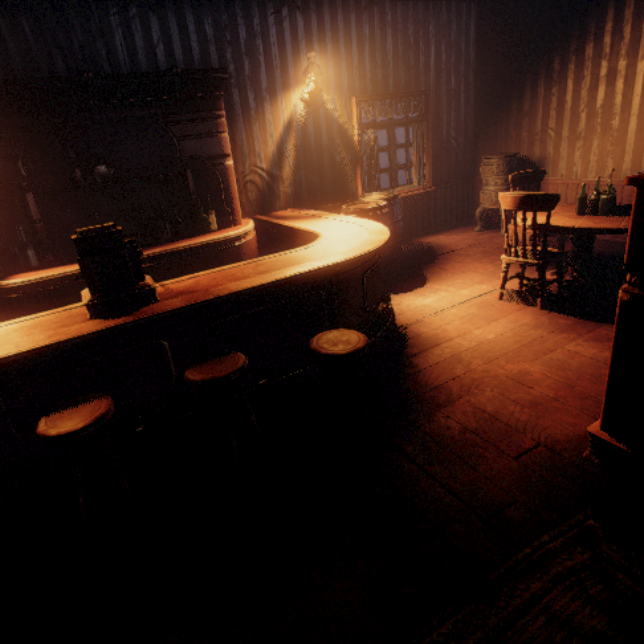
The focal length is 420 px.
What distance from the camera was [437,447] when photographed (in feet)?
9.56

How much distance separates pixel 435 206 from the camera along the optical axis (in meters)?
7.86

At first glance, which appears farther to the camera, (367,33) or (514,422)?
(367,33)

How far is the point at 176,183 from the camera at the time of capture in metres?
5.32

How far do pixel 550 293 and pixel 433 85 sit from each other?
4.27m

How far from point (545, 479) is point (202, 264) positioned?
4008 mm

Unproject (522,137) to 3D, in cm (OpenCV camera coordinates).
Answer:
(333, -311, 713)

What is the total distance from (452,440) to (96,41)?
544cm

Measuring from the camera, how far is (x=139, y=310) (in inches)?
115

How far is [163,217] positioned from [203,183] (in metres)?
0.83

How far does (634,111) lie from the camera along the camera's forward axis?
228 inches

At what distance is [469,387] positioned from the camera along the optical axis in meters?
3.49

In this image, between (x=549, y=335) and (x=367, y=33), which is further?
(x=367, y=33)

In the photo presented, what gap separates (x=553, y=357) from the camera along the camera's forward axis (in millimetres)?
3787

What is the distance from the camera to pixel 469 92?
7.51 m

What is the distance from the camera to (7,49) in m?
4.04

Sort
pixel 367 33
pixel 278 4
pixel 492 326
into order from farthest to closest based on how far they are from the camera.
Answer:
pixel 367 33
pixel 278 4
pixel 492 326

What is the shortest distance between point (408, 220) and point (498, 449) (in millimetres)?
5480

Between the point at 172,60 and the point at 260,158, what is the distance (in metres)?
1.63

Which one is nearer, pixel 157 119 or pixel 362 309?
pixel 362 309

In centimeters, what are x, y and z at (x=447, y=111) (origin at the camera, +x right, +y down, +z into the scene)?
(219, -372, 738)

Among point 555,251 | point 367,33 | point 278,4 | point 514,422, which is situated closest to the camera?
point 514,422

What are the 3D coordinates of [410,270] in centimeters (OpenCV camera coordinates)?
(125, -76, 618)
